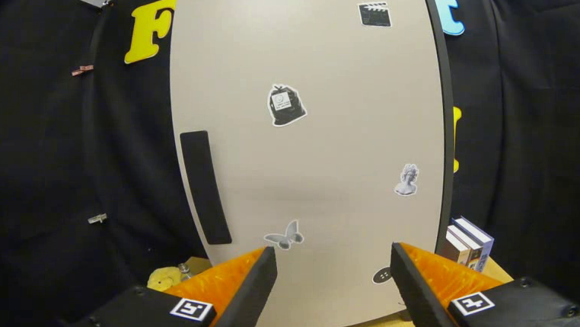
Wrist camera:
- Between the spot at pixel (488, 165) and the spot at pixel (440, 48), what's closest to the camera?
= spot at pixel (440, 48)
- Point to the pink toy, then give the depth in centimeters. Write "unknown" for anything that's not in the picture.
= unknown
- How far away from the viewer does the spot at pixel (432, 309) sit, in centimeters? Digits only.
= 6.9
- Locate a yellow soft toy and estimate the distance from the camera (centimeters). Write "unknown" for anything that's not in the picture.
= (167, 277), 58.3 centimetres
